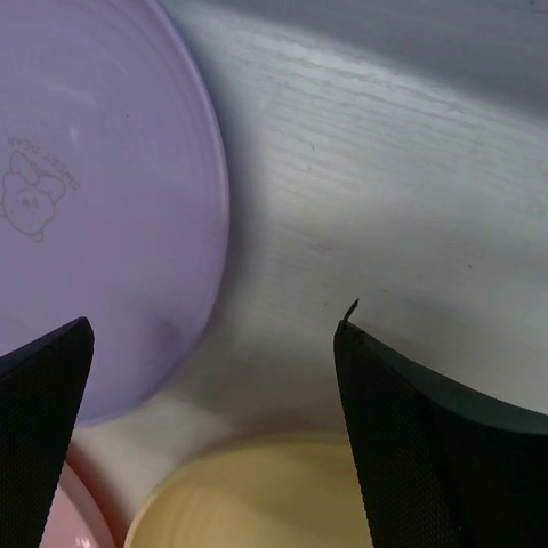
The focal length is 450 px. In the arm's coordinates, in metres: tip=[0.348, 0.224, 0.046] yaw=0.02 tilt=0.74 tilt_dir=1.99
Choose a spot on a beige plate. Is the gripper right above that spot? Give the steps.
Beige plate: pixel (280, 491)
Spot straight below the gripper: (241, 306)
Error right in the image ≈ 0.019 m
Error up in the image ≈ -0.078 m
Image right, in the arm's axes = (cos(yaw), sin(yaw)) = (cos(0.02), sin(0.02)) = (1.000, 0.020)
Image up, in the arm's axes = (-sin(yaw), cos(yaw)) = (-0.020, 1.000)
Move = error right * image right + error up * image up = 0.019 * (1.000, 0.020) + (-0.078) * (-0.020, 1.000) = (0.021, -0.078) m
Target = tip + move = (0.348, 0.224) + (0.021, -0.078) = (0.369, 0.146) m
Length of the move = sqrt(0.021^2 + (-0.078)^2) = 0.081 m
Lined up (within 0.02 m)? 0.081 >= 0.02, so no
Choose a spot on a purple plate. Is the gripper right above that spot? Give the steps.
Purple plate: pixel (46, 188)
Spot straight below the gripper: (241, 306)
Error right in the image ≈ -0.090 m
Error up in the image ≈ 0.046 m
Image right, in the arm's axes = (cos(yaw), sin(yaw)) = (cos(0.02), sin(0.02)) = (1.000, 0.020)
Image up, in the arm's axes = (-sin(yaw), cos(yaw)) = (-0.020, 1.000)
Move = error right * image right + error up * image up = -0.090 * (1.000, 0.020) + 0.046 * (-0.020, 1.000) = (-0.091, 0.044) m
Target = tip + move = (0.348, 0.224) + (-0.091, 0.044) = (0.257, 0.268) m
Length of the move = sqrt((-0.091)^2 + 0.044^2) = 0.101 m
Lined up (within 0.02 m)? 0.101 >= 0.02, so no
